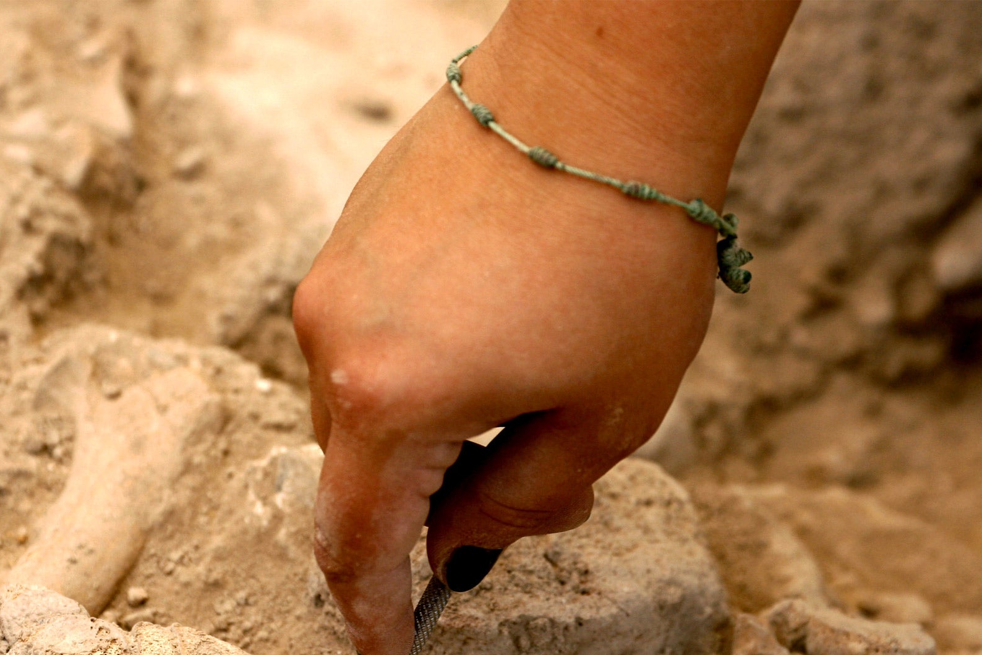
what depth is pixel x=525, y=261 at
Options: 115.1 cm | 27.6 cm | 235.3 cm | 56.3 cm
27.6 cm
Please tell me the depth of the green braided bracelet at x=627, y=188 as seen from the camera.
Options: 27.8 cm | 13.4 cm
27.8 cm
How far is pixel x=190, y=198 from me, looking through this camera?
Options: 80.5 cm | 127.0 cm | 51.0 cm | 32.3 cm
51.0 cm
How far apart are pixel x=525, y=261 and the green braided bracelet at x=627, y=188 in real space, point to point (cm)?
2.2 cm
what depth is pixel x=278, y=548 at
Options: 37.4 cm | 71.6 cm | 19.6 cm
37.4 cm
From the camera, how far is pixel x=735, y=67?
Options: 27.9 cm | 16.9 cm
27.9 cm
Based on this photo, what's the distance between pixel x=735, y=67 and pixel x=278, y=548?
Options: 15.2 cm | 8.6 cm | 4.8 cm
15.2 cm
